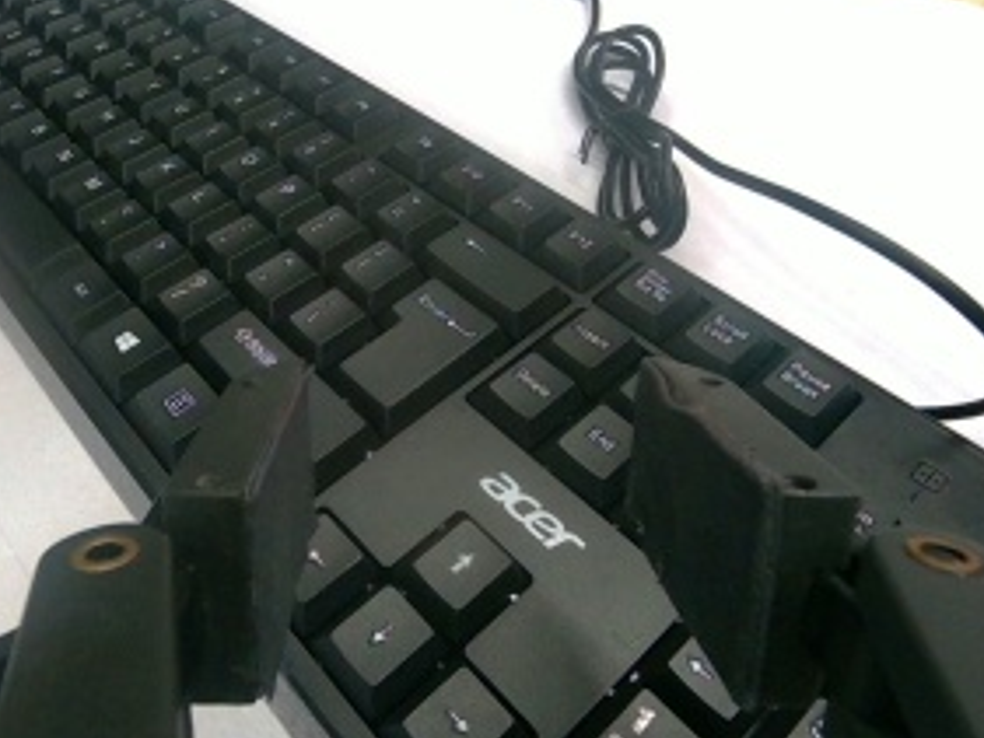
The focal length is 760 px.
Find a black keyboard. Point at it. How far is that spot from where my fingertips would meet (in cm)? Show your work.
Where the fingertips would meet: pixel (465, 420), depth ≈ 11.2 cm
Black keyboard: pixel (222, 218), depth ≈ 20.1 cm
Forward = object depth − fingertip depth = 20.1 − 11.2 = 8.9 cm
Right of the fingertips ≈ -5.7 cm
Down from the fingertips ≈ -4.8 cm
Straight-line distance = √(forward² + right² + down²) = √(8.9² + (-5.7)² + (-4.8)²) = 11.6 cm
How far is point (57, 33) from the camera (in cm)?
26.9
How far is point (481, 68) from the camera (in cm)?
28.5
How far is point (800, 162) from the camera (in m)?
0.243
